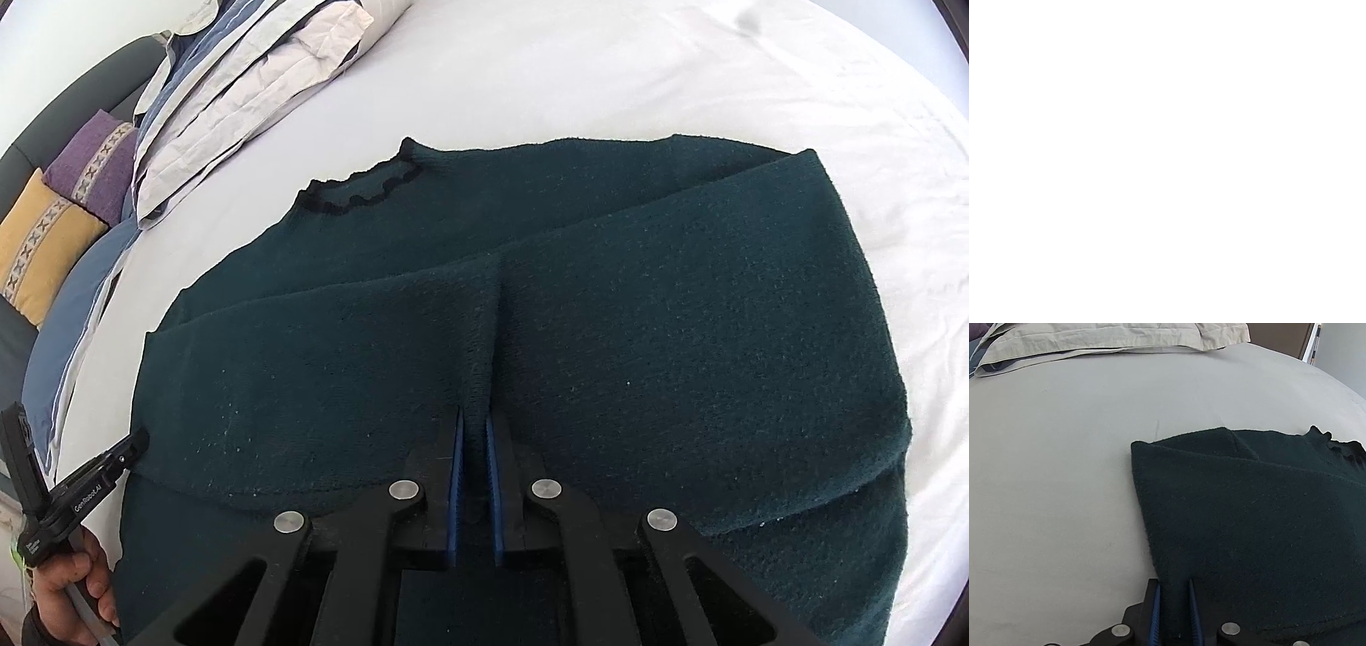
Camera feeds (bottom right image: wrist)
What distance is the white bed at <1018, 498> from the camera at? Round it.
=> Approx. 0.15 m
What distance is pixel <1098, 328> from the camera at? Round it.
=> Approx. 0.44 m
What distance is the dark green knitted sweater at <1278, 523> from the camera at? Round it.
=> Approx. 0.14 m
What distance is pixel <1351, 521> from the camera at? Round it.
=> Approx. 0.14 m
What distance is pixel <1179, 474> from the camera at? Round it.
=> Approx. 0.16 m
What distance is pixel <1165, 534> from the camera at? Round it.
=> Approx. 0.13 m
